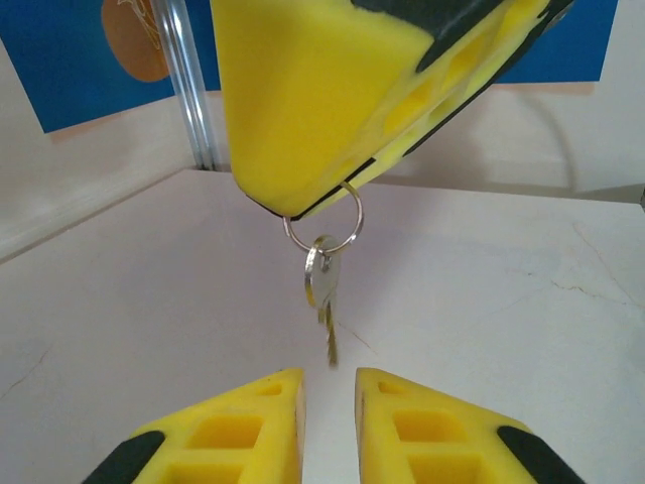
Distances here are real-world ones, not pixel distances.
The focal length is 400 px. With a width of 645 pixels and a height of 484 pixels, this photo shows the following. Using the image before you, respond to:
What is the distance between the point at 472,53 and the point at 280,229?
0.44m

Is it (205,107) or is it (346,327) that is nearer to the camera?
(346,327)

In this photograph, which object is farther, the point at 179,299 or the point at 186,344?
the point at 179,299

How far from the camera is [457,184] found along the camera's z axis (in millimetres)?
615

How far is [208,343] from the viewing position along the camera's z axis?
33.2 cm

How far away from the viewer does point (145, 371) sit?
0.31 metres

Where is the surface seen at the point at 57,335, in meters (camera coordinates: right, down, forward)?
(-0.244, 0.086, 0.361)

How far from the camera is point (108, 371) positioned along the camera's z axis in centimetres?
31.5

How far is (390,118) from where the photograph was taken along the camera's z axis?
0.06 m

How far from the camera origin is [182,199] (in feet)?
2.04

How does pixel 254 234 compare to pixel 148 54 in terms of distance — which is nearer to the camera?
pixel 254 234

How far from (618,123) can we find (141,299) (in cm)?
59.7

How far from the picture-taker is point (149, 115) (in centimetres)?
69.0

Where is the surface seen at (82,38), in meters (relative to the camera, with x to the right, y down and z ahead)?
(-0.351, -0.295, 0.572)

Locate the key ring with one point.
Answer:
(359, 217)

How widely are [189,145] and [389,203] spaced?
1.485ft

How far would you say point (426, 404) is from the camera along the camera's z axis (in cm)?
7.2

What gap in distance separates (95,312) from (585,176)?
62.0 centimetres
